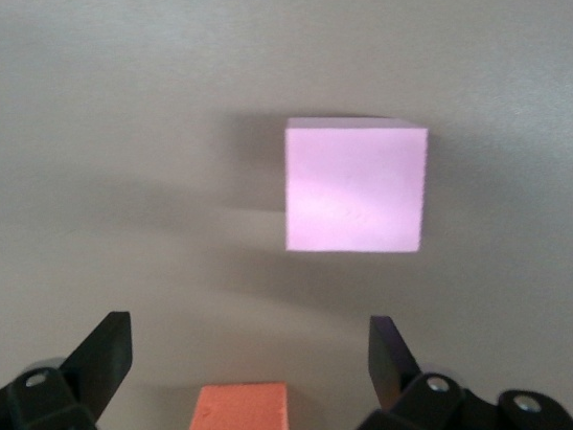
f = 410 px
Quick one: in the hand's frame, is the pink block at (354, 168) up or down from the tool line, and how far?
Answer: up: 0.067 metres
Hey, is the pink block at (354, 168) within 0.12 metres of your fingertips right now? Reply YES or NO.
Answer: YES
